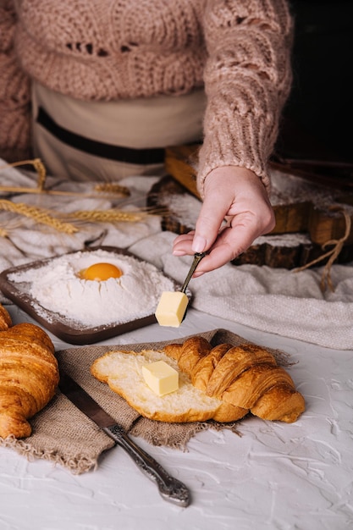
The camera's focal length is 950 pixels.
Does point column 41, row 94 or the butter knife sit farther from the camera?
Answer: Point column 41, row 94 is the farther one.
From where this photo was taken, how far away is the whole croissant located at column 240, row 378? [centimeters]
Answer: Close to 78.8cm.
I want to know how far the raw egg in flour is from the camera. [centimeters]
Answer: About 96.2cm from the camera.
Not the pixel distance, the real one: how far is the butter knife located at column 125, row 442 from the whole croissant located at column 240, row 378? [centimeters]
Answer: Approximately 11.1cm.
